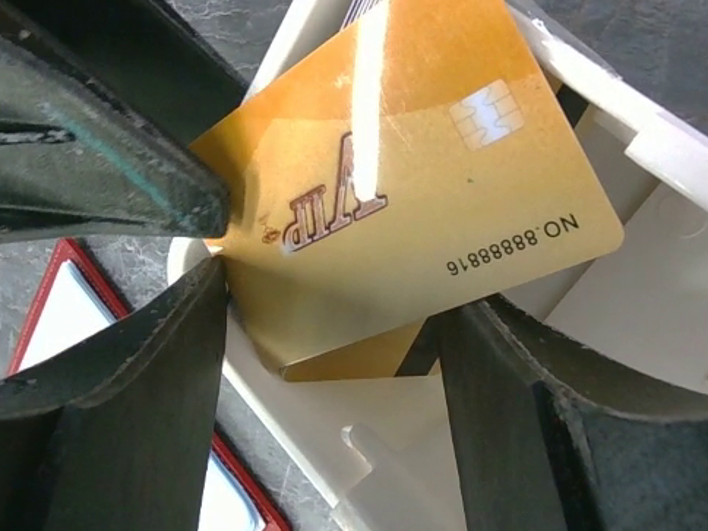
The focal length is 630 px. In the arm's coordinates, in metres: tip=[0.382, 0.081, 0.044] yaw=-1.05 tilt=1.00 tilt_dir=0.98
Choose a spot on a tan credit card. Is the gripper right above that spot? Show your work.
Tan credit card: at (398, 160)
Going straight down, the gripper lands at: (330, 269)
Gap right in the picture ≈ 0.031 m
Gap up in the picture ≈ 0.025 m
Picture right, in the arm's axes = (cos(yaw), sin(yaw)) = (cos(-1.05), sin(-1.05)) = (0.498, -0.867)
Picture up, in the arm's axes = (-sin(yaw), cos(yaw)) = (0.867, 0.498)
Move = gap right × picture right + gap up × picture up = 0.031 × (0.498, -0.867) + 0.025 × (0.867, 0.498) = (0.037, -0.014) m
New position = tip + move = (0.382, 0.081) + (0.037, -0.014) = (0.419, 0.067) m
Length of the move = √(0.037² + (-0.014)²) = 0.040 m
Lined up (within 0.02 m)? 0.040 ≥ 0.02, so no
